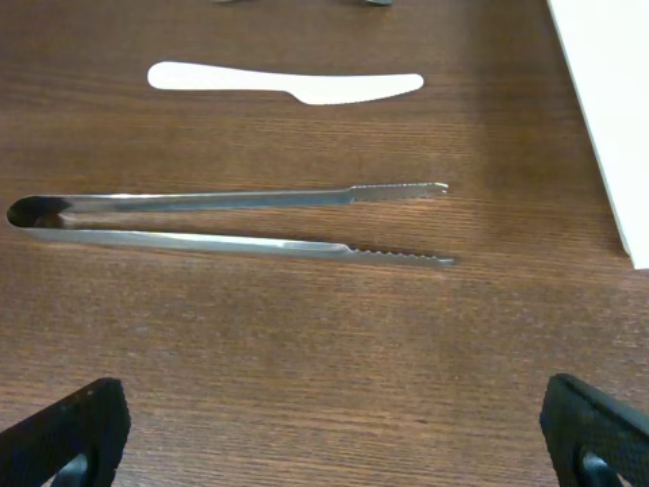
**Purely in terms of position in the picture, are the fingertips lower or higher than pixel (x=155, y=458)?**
higher

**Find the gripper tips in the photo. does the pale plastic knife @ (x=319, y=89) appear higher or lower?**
higher

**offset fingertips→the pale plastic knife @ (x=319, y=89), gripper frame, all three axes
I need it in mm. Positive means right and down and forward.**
(-11, -39, 210)

